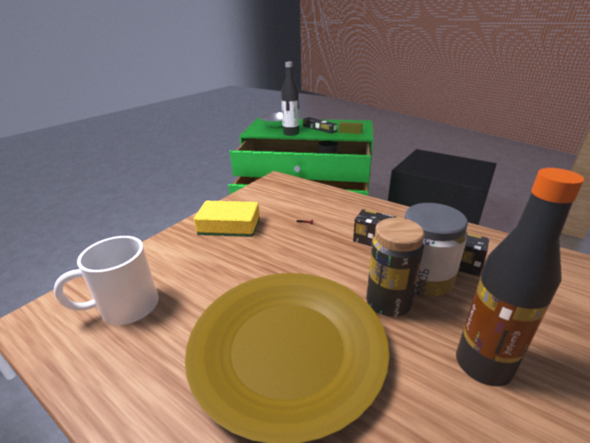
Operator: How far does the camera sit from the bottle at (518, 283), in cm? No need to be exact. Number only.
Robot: 30
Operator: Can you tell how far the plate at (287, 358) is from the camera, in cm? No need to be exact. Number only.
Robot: 40
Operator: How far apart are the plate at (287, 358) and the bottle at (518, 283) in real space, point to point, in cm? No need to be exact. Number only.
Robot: 25
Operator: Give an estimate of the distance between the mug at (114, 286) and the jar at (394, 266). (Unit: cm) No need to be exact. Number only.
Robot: 34
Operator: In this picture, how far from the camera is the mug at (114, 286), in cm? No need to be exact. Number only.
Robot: 42
